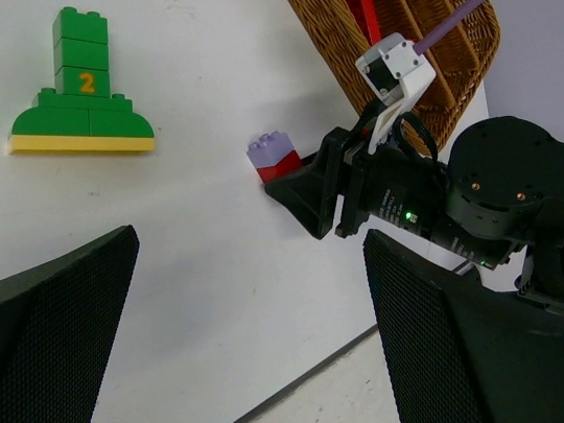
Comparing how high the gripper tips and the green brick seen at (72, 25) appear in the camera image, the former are lower.
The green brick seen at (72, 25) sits 8.8 inches from the gripper's fingertips.
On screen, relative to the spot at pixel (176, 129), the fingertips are lower.
